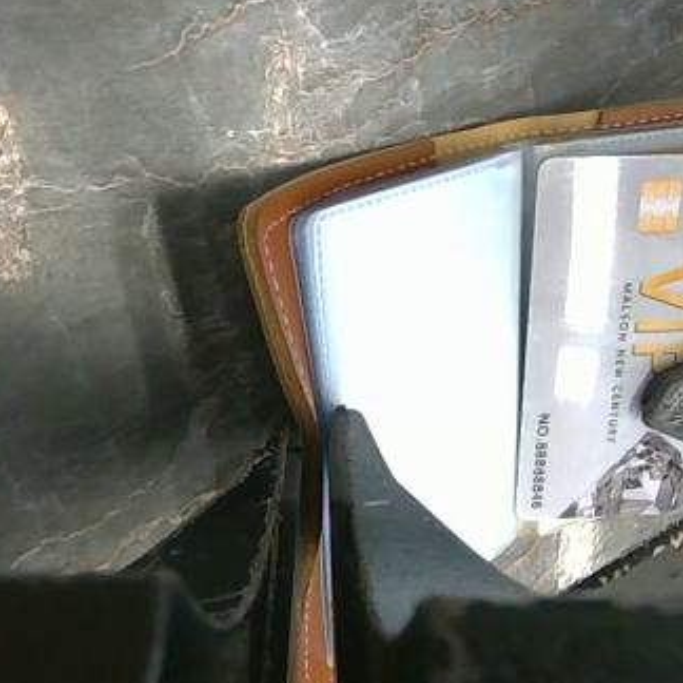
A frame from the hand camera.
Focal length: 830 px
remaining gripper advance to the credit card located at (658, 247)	43 mm.
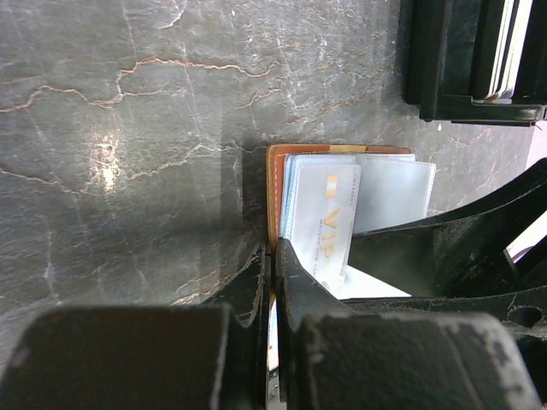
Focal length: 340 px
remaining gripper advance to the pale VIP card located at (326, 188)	32 mm.
